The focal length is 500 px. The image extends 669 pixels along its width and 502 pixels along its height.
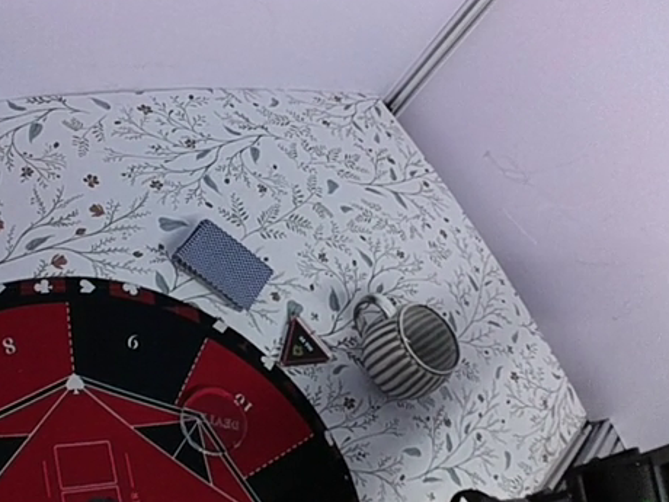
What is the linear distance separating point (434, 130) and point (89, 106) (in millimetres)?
643

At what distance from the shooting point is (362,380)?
0.53 meters

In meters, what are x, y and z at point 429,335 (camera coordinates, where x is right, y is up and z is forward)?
(0.106, -0.092, 0.535)

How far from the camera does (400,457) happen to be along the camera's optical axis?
49.5 centimetres

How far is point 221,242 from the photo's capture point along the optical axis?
1.611ft

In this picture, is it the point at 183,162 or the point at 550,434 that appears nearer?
the point at 183,162

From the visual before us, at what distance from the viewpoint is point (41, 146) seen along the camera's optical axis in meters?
0.46

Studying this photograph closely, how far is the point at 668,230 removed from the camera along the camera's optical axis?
0.67 m

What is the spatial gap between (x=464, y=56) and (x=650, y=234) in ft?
1.50

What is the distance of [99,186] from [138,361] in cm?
19.7

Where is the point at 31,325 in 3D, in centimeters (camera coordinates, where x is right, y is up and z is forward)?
(-25.4, -6.1, 35.9)

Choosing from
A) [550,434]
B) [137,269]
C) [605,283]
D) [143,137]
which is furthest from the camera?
[605,283]

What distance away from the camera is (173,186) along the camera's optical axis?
530mm

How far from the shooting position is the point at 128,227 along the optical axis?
470 millimetres

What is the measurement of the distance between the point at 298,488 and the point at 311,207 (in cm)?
35.2

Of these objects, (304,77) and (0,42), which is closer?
(0,42)

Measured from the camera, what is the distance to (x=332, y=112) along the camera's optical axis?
0.80 m

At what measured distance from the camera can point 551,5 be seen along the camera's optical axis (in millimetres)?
722

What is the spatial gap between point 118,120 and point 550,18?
69.6 centimetres

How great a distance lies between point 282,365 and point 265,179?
0.818 feet

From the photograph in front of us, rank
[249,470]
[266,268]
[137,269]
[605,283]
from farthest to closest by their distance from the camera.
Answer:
[605,283]
[266,268]
[137,269]
[249,470]

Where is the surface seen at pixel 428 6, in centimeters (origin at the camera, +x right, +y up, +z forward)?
(16.4, 41.2, 76.2)

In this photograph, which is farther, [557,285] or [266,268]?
[557,285]
